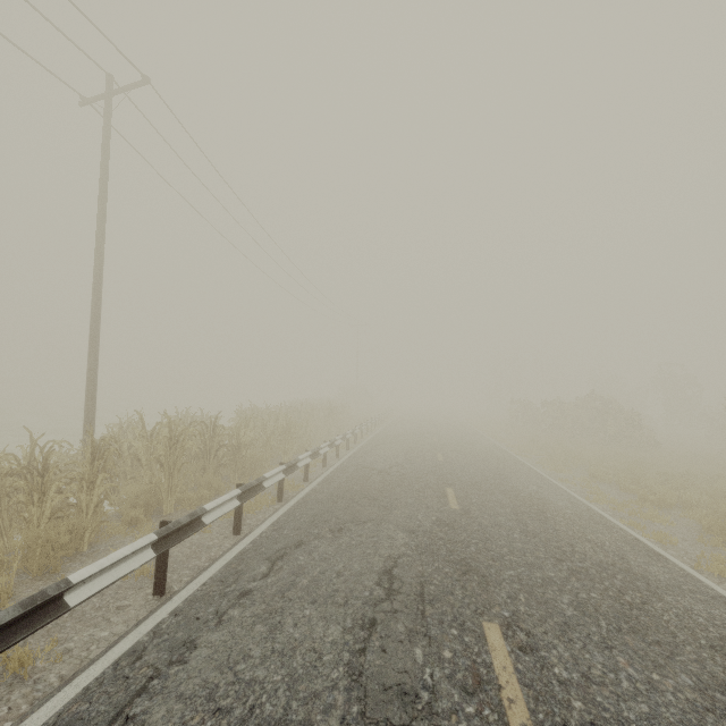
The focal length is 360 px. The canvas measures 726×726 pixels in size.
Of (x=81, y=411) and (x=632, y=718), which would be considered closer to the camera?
(x=632, y=718)

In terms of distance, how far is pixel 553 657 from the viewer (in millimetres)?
3562

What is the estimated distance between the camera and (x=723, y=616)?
461 centimetres

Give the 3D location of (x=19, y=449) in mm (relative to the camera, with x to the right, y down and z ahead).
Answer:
(-13877, 3509, 14680)

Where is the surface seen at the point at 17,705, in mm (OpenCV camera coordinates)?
(-2844, 2816, 2988)

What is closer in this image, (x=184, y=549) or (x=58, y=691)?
(x=58, y=691)

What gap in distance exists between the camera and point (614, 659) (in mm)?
3596

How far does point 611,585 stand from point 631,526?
4196mm

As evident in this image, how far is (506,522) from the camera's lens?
7.39 m

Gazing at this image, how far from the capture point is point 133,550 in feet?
12.5

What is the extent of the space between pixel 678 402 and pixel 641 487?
32.8 metres

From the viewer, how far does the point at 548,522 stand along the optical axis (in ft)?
25.0

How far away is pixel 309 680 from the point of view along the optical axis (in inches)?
124

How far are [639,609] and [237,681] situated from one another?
4.78 m

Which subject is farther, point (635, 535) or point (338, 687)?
point (635, 535)

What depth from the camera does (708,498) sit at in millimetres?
10531

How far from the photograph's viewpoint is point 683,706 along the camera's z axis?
3088 mm

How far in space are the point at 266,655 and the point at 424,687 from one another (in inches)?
58.4

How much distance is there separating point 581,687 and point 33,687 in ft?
15.8

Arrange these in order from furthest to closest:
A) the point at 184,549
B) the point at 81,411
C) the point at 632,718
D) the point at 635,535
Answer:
the point at 81,411 → the point at 635,535 → the point at 184,549 → the point at 632,718

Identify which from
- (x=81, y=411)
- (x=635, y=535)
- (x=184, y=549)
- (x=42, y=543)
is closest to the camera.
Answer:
(x=42, y=543)
